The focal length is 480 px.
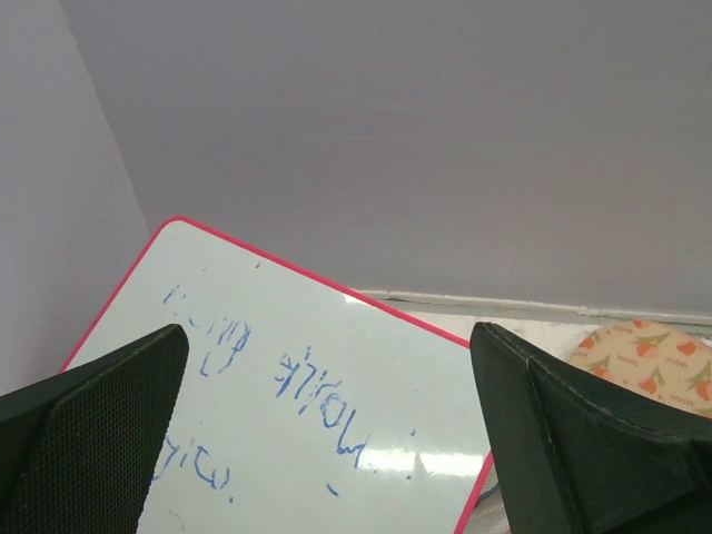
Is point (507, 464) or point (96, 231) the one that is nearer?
point (507, 464)

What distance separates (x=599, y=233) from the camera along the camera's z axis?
59.5 cm

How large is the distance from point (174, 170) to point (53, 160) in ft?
0.477

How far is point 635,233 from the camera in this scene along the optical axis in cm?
58.7

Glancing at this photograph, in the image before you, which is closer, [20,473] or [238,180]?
[20,473]

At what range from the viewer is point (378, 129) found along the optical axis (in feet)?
1.797

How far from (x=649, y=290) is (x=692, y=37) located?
32.4 cm

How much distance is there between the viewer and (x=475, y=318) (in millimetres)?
652

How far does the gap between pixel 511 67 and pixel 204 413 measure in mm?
446

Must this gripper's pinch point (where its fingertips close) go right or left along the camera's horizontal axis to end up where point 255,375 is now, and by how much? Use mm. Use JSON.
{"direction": "left", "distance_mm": 83}

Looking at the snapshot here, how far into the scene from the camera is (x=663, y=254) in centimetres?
60.1

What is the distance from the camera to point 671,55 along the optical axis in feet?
1.495

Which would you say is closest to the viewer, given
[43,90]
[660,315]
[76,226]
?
[43,90]

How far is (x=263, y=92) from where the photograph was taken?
1.766 ft

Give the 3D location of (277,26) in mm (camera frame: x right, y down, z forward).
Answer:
(-80, -245, 490)

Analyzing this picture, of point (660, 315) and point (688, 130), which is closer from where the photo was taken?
point (688, 130)

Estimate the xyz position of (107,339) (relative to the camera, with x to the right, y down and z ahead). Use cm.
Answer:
(-25.8, 7.6, 49.4)

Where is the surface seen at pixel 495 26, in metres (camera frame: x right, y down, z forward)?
(0.133, -0.229, 0.461)

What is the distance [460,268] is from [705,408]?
12.37 inches

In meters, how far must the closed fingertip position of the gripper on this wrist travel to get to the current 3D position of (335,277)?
0.559

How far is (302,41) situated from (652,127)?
0.374m

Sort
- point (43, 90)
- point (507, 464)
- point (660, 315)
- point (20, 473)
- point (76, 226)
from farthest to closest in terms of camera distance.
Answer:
point (660, 315) → point (76, 226) → point (43, 90) → point (507, 464) → point (20, 473)

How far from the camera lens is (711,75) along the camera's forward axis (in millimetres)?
463

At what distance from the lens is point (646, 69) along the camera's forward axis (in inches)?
18.39

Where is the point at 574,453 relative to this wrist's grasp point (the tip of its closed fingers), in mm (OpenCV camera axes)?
(46, 12, -66)

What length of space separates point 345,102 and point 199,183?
9.01 inches

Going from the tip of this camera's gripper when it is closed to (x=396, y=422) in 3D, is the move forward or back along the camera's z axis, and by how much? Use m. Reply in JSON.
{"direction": "forward", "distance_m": 0.243}
